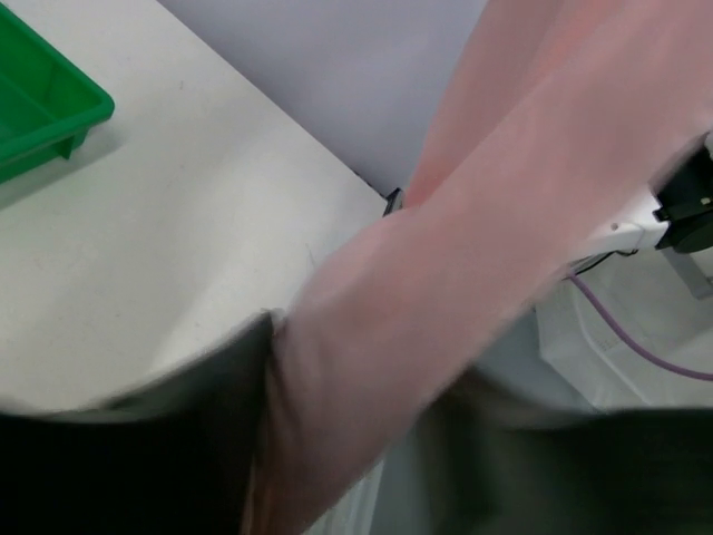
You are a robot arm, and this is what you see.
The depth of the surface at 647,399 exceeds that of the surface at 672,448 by 0.77 m.
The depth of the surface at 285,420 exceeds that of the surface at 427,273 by 0.02 m.
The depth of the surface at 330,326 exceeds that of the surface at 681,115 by 0.03 m.
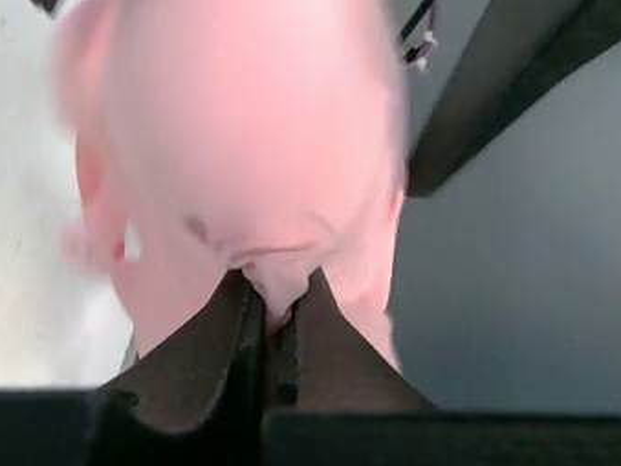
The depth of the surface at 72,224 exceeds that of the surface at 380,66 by 0.29 m.
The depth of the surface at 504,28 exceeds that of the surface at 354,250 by 0.03 m.
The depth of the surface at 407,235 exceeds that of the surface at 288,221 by 0.44 m.
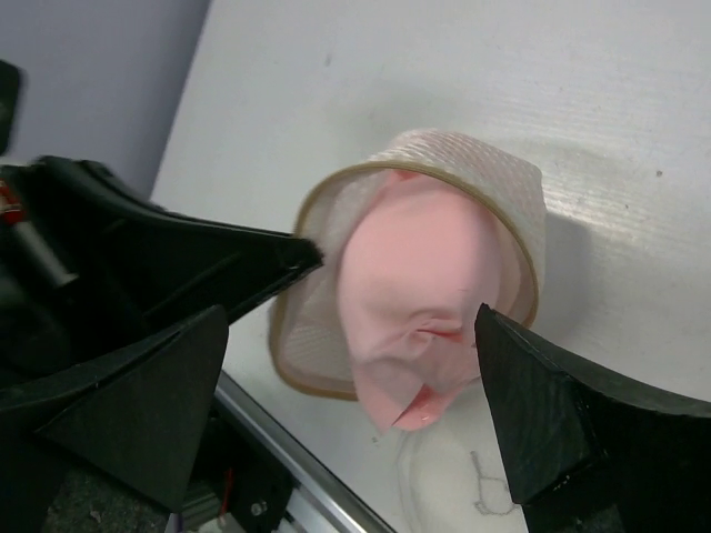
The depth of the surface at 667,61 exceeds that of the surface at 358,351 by 0.05 m.
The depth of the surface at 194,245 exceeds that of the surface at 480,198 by 0.03 m.
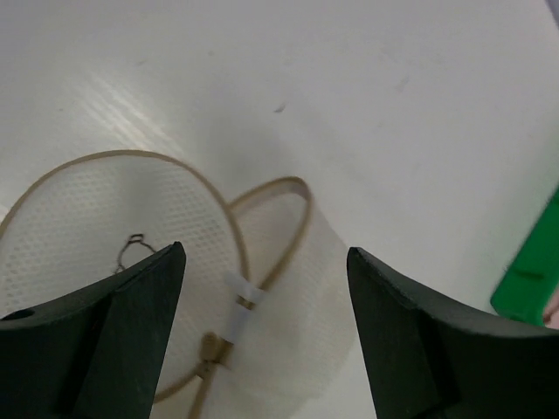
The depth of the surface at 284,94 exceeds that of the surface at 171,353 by 0.06 m.
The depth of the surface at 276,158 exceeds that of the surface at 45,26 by 0.07 m.
